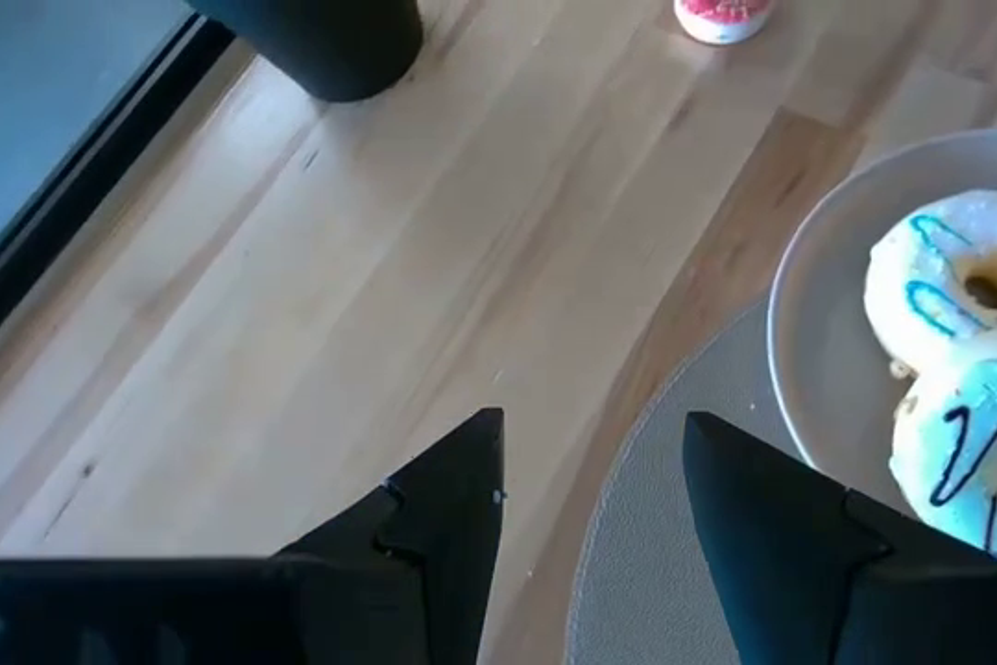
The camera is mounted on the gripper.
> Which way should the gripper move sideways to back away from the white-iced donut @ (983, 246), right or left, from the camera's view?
Left.
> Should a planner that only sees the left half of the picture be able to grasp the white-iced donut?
No.
